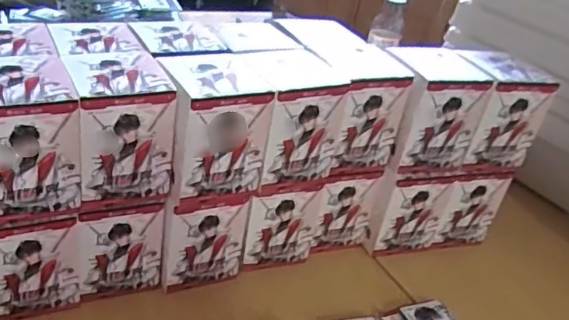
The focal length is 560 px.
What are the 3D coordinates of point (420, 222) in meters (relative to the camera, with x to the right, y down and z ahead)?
(0.155, 0.072, 0.668)

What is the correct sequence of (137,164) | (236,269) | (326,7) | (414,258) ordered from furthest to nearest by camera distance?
1. (326,7)
2. (414,258)
3. (236,269)
4. (137,164)

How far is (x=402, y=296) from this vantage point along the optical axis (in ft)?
2.067

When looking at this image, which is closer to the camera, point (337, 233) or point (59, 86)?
point (59, 86)

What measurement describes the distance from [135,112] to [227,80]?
0.284ft

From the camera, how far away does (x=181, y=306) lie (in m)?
0.540

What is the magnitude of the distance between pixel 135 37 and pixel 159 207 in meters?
0.171

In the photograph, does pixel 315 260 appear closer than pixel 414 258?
Yes

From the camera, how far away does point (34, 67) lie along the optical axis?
433 mm

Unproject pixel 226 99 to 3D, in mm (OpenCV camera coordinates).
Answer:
(-49, -50, 463)

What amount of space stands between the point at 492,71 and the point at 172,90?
1.156 feet

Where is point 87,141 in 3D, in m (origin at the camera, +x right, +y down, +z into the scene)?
(-0.158, -0.015, 0.433)

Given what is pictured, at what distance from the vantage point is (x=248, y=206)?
1.814ft

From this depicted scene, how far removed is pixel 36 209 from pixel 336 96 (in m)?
0.285

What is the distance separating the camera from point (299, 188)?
0.572 metres

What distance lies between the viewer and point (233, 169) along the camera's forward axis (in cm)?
50.8

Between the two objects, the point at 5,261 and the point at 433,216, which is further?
the point at 433,216

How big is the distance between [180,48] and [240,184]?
0.474 ft

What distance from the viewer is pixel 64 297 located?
0.501 m

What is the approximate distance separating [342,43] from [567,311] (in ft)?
1.264

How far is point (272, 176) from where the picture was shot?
539 mm

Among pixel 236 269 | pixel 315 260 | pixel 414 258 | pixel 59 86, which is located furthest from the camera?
pixel 414 258

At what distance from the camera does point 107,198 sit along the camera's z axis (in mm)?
472
